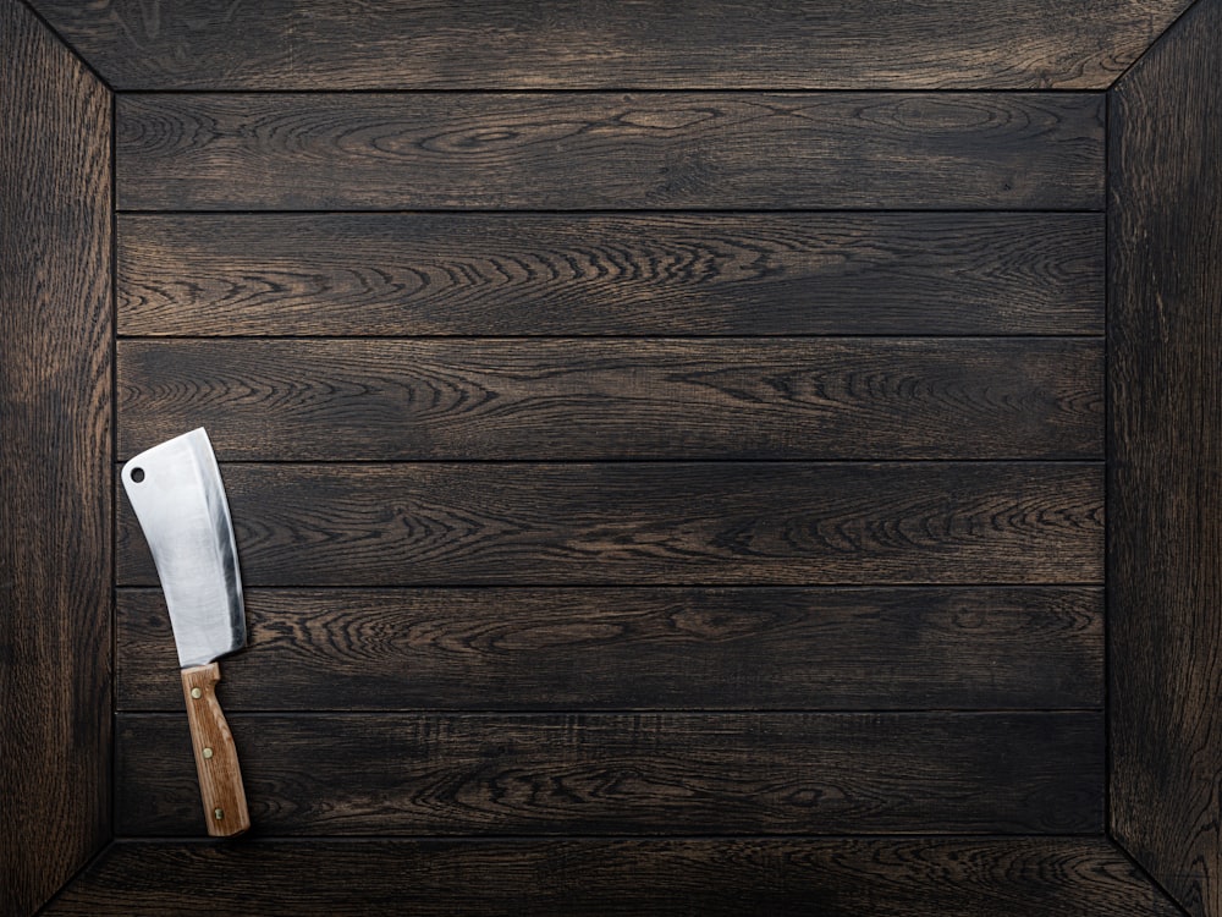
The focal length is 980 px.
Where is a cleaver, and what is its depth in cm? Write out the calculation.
Pixel: (196, 599)
Opposite edges: (174, 438), (229, 834)
Apparent size = √((229 − 174)² + (834 − 438)²) = 400 px
Physical size ≈ 29.9 cm
Depth = focal length × physical size / apparent size = 980 × 29.9 / 400 = 73.3 cm
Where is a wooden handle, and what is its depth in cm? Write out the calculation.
Pixel: (214, 753)
Opposite edges: (197, 665), (231, 836)
Apparent size = √((231 − 197)² + (836 − 665)²) = 174 px
Physical size ≈ 13.0 cm
Depth = focal length × physical size / apparent size = 980 × 13.0 / 174 = 73.2 cm
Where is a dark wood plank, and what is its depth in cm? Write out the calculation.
Pixel: (615, 152)
Opposite edges: (124, 152), (1099, 152)
Apparent size = 1099 − 124 = 975 px
Physical size ≈ 74.2 cm
Depth = focal length × physical size / apparent size = 980 × 74.2 / 975 = 74.6 cm
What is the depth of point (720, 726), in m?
0.751
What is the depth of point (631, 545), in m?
0.749
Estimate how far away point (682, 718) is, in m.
0.751
